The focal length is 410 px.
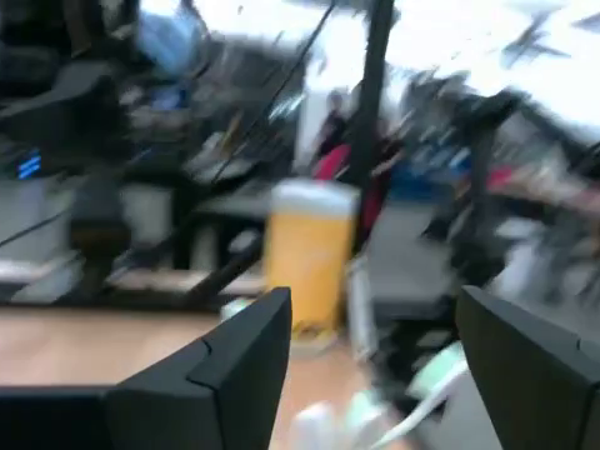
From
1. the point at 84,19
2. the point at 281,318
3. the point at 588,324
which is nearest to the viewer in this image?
the point at 281,318

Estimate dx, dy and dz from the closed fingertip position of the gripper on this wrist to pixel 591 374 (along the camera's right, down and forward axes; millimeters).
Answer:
(24, 2, -51)

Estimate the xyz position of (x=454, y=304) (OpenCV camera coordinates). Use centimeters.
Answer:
(27.9, 14.3, 70.7)

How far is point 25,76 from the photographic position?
258 mm

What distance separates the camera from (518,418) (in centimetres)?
7.4

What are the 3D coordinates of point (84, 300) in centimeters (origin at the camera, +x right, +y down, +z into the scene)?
(-29.6, 10.4, 58.1)

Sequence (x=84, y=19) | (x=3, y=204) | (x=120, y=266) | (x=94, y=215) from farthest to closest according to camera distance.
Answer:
(x=3, y=204)
(x=120, y=266)
(x=94, y=215)
(x=84, y=19)

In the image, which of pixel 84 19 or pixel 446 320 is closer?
pixel 84 19

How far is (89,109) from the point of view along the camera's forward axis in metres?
0.244

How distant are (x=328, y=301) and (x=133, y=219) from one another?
29.5cm

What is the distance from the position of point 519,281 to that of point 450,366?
3920 millimetres

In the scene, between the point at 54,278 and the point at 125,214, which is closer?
the point at 125,214

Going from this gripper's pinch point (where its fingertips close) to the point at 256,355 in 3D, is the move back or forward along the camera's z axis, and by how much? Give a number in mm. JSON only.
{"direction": "back", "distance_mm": 32}

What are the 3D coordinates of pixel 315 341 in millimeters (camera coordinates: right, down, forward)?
(21, 152, 525)

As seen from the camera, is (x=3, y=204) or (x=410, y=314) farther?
(x=3, y=204)

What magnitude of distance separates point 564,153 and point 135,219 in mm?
600

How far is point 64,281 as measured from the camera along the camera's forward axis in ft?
2.016

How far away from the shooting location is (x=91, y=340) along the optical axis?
52.0cm

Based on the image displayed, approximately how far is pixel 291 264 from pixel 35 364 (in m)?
0.298

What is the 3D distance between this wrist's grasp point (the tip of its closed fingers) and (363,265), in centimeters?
51.6

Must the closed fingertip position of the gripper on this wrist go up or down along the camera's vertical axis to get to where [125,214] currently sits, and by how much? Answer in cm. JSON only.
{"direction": "up", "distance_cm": 3.5}

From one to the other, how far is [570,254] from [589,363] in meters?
4.114

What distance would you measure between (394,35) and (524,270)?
3613 millimetres

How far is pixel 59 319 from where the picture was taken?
566mm

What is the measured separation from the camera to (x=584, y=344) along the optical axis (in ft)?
0.219

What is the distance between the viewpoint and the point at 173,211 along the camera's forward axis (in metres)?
1.183

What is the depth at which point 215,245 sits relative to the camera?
1.176 meters
